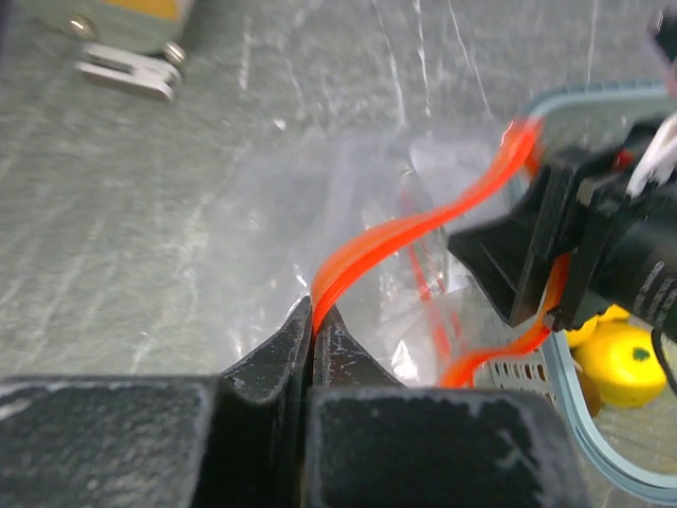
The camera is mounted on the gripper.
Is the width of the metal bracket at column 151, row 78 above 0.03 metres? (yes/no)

Yes

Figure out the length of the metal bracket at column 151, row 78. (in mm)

Maybe 111 millimetres.

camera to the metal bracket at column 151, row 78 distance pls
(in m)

It's 0.458 metres away.

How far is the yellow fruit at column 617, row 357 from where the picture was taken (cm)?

Roughly 37.7 centimetres from the viewpoint.

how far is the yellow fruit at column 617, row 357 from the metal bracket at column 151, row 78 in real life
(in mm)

Around 554 millimetres.

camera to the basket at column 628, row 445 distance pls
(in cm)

43.1 centimetres from the camera.

